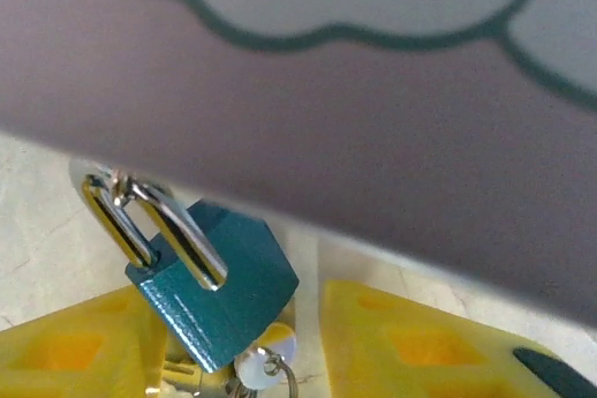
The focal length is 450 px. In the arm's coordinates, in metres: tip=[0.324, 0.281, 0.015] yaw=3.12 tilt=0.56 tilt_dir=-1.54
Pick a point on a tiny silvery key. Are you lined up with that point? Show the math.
Tiny silvery key: at (258, 372)
Going straight down, the gripper lands at: (242, 305)
Gap right in the picture ~ 0.002 m
Gap up in the picture ~ -0.012 m
Picture right, in the arm's axes = (cos(yaw), sin(yaw)) = (cos(3.12), sin(3.12)) = (-1.000, 0.022)
Picture up, in the arm's axes = (-sin(yaw), cos(yaw)) = (-0.022, -1.000)
Move = gap right * picture right + gap up * picture up = 0.002 * (-1.000, 0.022) + (-0.012) * (-0.022, -1.000) = (-0.002, 0.012) m
Target = tip + move = (0.324, 0.281) + (-0.002, 0.012) = (0.322, 0.293) m
Length of the move = sqrt((-0.002)**2 + 0.012**2) = 0.012 m
Lined up (within 0.02 m)? 0.012 < 0.02, so yes
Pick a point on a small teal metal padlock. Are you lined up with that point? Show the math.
Small teal metal padlock: at (218, 288)
Going straight down, the gripper lands at: (242, 305)
Gap right in the picture ~ -0.003 m
Gap up in the picture ~ 0.008 m
Picture right, in the arm's axes = (cos(yaw), sin(yaw)) = (cos(3.12), sin(3.12)) = (-1.000, 0.022)
Picture up, in the arm's axes = (-sin(yaw), cos(yaw)) = (-0.022, -1.000)
Move = gap right * picture right + gap up * picture up = -0.003 * (-1.000, 0.022) + 0.008 * (-0.022, -1.000) = (0.003, -0.008) m
Target = tip + move = (0.324, 0.281) + (0.003, -0.008) = (0.327, 0.273) m
Length of the move = sqrt(0.003**2 + (-0.008)**2) = 0.009 m
Lined up (within 0.02 m)? 0.009 < 0.02, so yes
